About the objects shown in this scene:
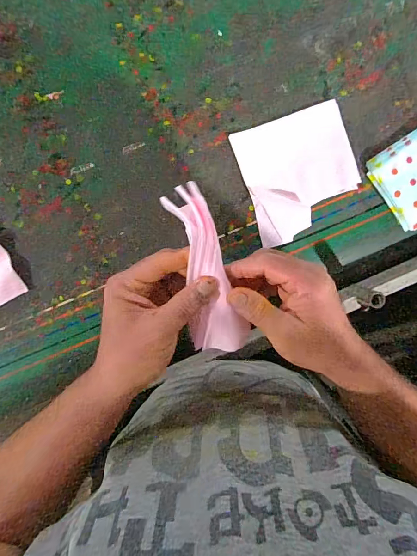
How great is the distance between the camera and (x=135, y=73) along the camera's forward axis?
45.9cm

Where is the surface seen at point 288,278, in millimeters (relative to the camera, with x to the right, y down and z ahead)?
(69, 0, 297)

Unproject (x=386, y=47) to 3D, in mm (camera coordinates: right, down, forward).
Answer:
(262, -341, 494)

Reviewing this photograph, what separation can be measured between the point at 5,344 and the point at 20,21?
0.438 m

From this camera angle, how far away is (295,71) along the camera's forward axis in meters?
0.480

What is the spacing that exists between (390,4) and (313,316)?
1.678 feet

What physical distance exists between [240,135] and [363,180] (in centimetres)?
19.0

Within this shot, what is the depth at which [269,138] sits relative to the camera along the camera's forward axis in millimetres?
486

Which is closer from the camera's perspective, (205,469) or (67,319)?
(205,469)

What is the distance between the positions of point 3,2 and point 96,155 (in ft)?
0.764

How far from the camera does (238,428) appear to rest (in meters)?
0.327

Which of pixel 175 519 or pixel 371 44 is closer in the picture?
pixel 175 519

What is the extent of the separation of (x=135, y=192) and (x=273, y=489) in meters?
0.379

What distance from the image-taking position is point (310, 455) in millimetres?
296

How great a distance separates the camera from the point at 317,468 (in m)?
0.282

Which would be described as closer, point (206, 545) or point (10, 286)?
point (206, 545)

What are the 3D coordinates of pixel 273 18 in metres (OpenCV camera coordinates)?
(0.093, -0.371, 0.473)

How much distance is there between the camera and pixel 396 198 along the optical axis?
48.8 cm

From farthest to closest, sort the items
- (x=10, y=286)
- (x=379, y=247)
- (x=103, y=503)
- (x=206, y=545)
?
(x=379, y=247) → (x=10, y=286) → (x=103, y=503) → (x=206, y=545)

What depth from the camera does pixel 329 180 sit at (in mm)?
493

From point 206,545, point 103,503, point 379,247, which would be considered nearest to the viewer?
point 206,545

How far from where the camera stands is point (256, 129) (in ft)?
1.582

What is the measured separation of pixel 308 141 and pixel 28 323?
471mm
